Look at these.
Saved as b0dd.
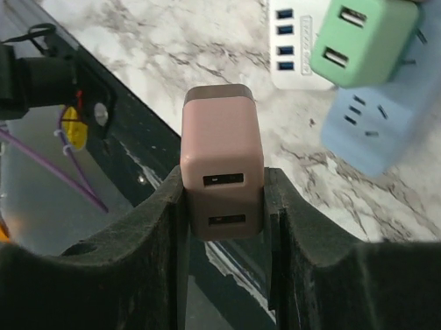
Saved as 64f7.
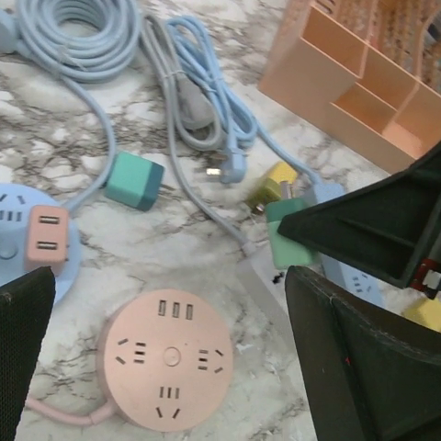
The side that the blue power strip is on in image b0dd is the right.
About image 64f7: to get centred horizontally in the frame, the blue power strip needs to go right.
